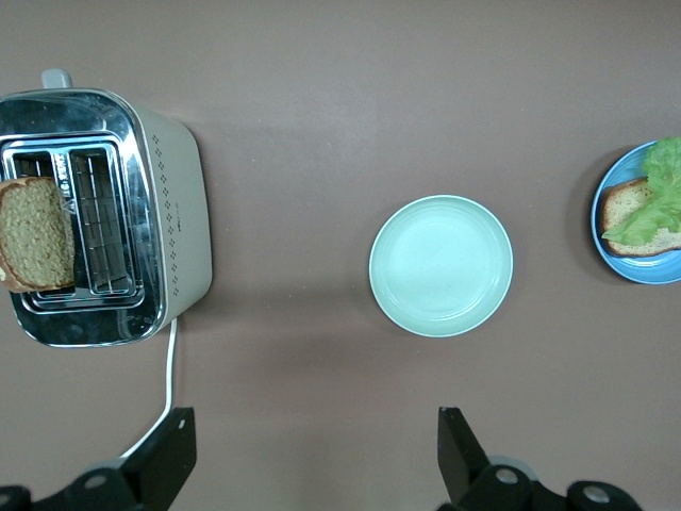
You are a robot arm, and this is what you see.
Which side edge of the image, right or left, would the toaster reach first if pushed sideways along the shortest route out?
1. left
2. right
Answer: 1. left
If someone wants to set a spoon beside the toaster on the same side as the gripper, which side, right or left, in the camera's view should they use?
1. left
2. right
Answer: 2. right
